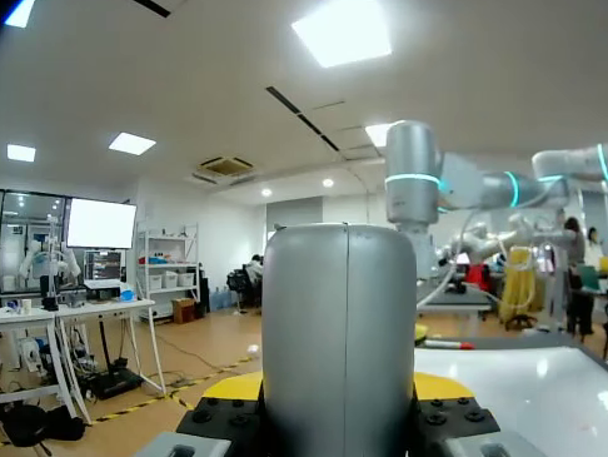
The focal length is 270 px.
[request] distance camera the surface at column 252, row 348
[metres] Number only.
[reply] 2.72
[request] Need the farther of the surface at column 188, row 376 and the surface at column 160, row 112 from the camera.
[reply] surface at column 160, row 112
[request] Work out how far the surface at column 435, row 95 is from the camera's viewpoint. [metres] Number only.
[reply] 2.19
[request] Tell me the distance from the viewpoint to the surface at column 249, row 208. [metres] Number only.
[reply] 5.95
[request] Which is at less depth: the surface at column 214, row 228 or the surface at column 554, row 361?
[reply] surface at column 554, row 361
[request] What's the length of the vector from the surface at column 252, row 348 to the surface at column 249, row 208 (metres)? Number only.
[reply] 3.75
